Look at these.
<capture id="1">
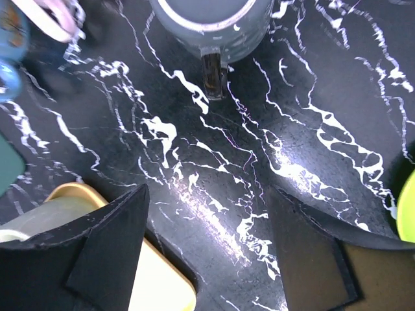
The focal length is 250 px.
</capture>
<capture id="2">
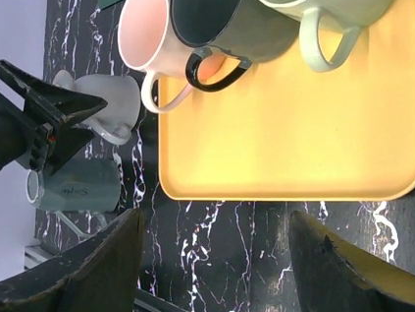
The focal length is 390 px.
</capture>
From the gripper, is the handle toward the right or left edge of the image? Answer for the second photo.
right
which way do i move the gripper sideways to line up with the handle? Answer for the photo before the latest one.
left
